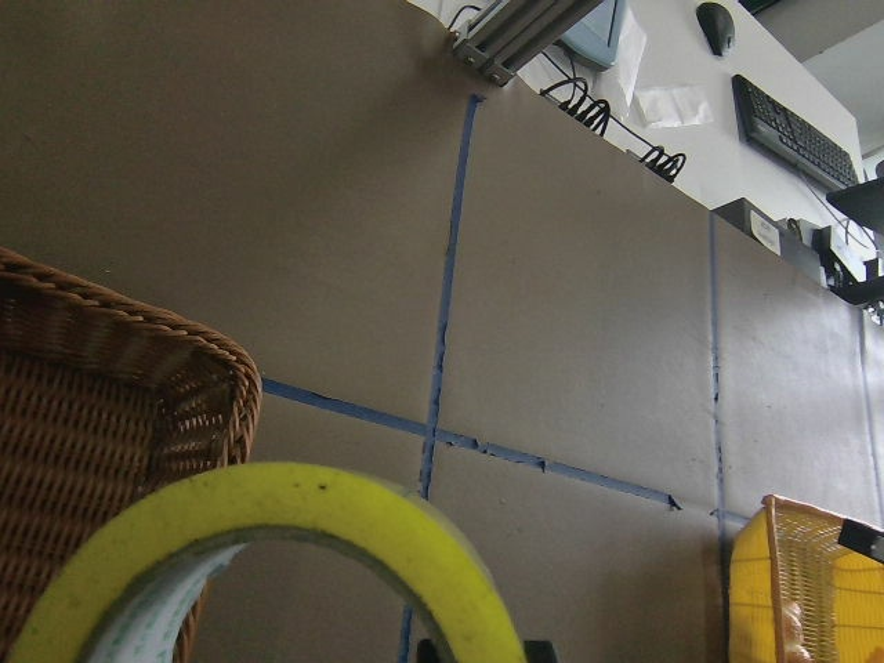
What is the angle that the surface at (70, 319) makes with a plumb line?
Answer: 21°.
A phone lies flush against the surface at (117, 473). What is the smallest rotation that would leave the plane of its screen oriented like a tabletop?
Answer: 3°.
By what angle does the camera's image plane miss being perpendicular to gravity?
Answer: 38°.
